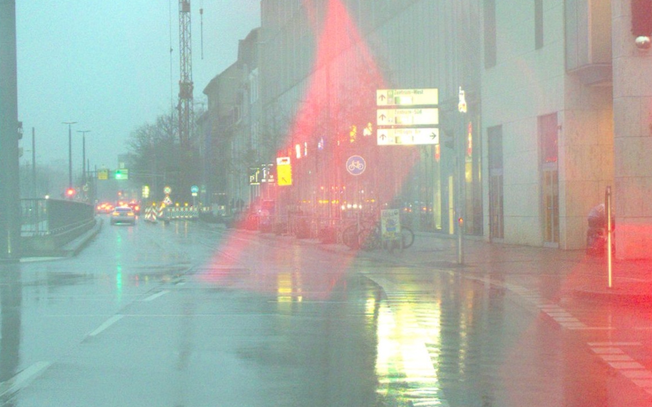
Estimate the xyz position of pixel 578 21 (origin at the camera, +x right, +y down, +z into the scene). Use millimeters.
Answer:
(6500, -4670, 51384)

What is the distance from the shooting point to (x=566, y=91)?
5308 centimetres

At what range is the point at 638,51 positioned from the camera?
4542cm

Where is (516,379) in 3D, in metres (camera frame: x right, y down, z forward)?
(5.43, 5.00, 56.87)

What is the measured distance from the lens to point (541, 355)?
2228 inches

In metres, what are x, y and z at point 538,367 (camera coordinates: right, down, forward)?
(6.01, 4.62, 56.50)

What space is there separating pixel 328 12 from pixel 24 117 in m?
13.8

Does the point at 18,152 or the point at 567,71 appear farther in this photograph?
the point at 567,71

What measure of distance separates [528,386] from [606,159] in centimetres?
855

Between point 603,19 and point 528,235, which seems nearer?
point 603,19

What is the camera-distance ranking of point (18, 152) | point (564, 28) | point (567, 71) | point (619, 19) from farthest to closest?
point (564, 28) > point (567, 71) > point (619, 19) > point (18, 152)

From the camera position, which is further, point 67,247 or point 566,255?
point 566,255

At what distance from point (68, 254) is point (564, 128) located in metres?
15.3

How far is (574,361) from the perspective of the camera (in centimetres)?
5140

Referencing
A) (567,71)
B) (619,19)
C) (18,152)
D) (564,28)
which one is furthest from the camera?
(564,28)

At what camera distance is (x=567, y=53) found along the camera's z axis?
53.0m

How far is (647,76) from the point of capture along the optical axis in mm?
45416

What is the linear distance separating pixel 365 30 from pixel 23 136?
14.4 m

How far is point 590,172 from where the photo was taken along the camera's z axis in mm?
51235

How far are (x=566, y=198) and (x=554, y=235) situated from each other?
92.1 inches

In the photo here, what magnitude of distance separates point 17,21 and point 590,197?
51.2 feet

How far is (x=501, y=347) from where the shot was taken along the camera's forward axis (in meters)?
57.0

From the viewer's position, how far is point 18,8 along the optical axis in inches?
1788
